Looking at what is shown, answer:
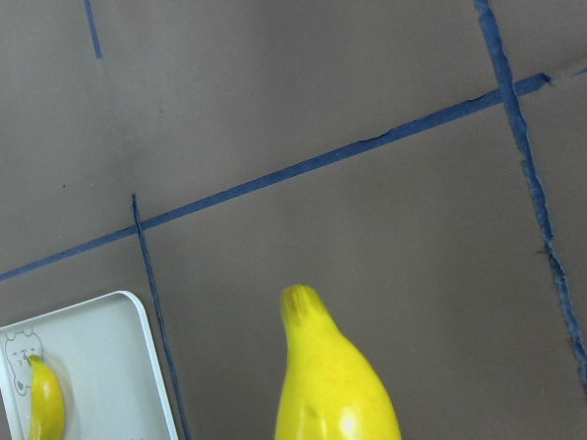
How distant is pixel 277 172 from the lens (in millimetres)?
419

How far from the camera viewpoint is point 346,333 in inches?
15.54

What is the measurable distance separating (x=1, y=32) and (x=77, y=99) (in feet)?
0.687

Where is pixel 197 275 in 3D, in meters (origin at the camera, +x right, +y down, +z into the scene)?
(-0.102, 0.059, 0.485)

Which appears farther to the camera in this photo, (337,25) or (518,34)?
(337,25)

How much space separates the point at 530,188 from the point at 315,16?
22.0cm

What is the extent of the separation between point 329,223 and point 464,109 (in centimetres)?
14.0

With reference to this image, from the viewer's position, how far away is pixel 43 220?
2.082 feet

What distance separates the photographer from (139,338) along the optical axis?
54.1 centimetres

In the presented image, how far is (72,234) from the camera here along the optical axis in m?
0.600

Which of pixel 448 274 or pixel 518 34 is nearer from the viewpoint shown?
pixel 518 34

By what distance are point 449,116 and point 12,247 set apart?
0.652 m

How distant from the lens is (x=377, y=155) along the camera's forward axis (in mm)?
367

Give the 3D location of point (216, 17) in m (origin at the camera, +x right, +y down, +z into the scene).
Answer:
(-0.074, -0.196, 0.442)

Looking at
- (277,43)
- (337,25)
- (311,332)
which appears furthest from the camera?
(277,43)

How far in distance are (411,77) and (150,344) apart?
1.294ft

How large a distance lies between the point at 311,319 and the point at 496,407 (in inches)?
10.04

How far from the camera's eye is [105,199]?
557 millimetres

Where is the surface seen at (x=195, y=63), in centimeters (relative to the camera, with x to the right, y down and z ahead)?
(-9.9, -15.8, 46.2)

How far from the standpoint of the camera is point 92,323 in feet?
1.930

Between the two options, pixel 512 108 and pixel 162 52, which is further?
pixel 162 52

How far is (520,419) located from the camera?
12.80 inches

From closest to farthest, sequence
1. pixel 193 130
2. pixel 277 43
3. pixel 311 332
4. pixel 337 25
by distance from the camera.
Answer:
pixel 311 332, pixel 337 25, pixel 277 43, pixel 193 130
